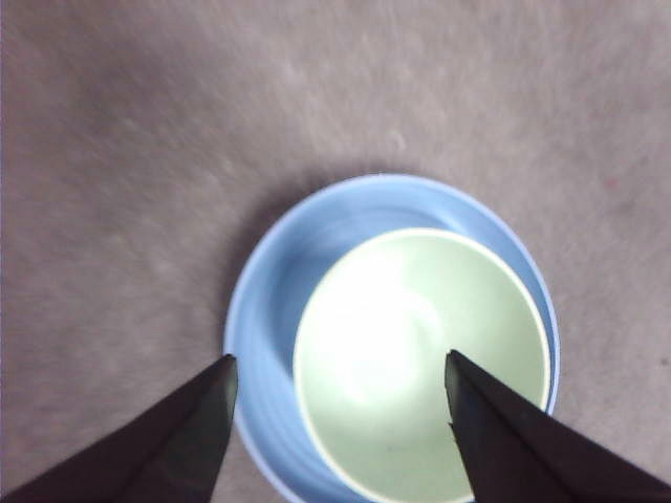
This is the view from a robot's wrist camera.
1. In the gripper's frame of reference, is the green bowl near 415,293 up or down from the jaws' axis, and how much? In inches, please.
It's 2.4 inches down in the gripper's frame.
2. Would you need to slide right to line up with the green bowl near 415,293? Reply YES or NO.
YES
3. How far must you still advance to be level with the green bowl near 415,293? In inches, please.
Approximately 6.6 inches.
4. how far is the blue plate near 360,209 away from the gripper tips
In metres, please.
0.177 metres, roughly.
